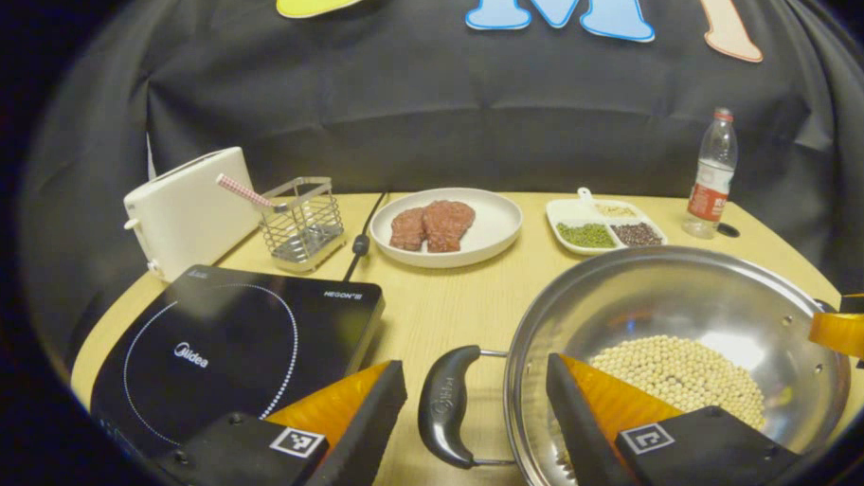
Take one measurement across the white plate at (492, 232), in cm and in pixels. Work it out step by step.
True size ≈ 22.9 cm
Edges: (369, 227), (518, 227)
Size in the image = 518 - 369 = 149 px
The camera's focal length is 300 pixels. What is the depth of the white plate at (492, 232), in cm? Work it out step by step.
Depth = focal length × true size / size in the image = 300 × 22.9 / 149 = 46.1 cm
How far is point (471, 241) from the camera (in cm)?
43.9
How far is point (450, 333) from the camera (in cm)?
28.7
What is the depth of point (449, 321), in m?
0.302
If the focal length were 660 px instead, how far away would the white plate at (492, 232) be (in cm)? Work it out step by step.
Depth = focal length × true size / size in the image = 660 × 22.9 / 149 = 101.4 cm
